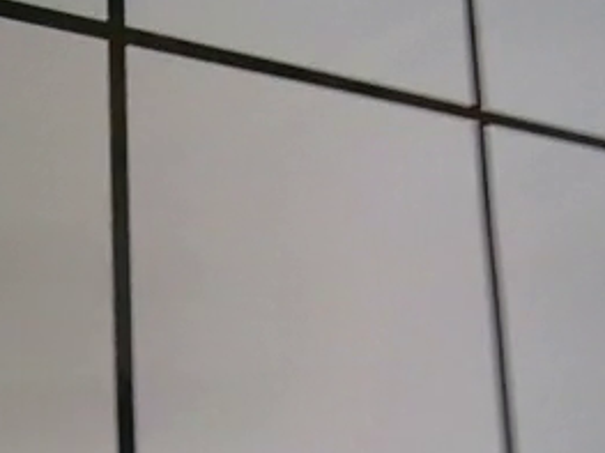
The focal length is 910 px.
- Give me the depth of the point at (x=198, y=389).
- 0.172 metres
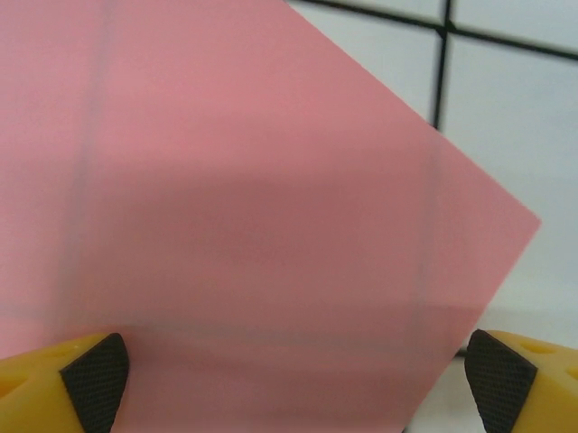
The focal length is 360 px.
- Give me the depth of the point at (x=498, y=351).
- 0.079 metres
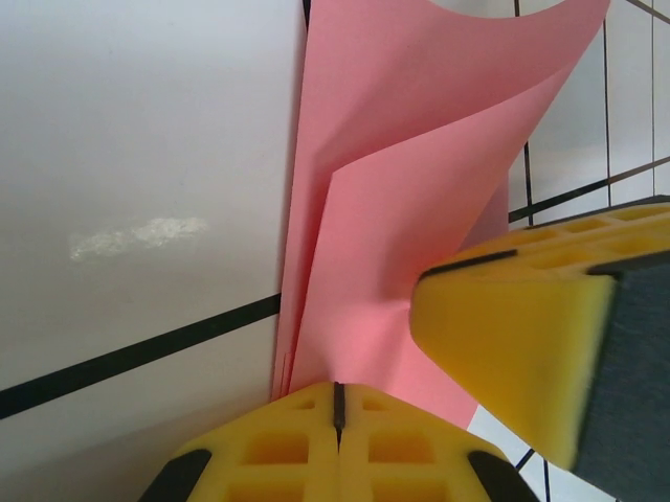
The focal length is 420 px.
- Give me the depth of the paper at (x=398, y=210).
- 0.109 metres
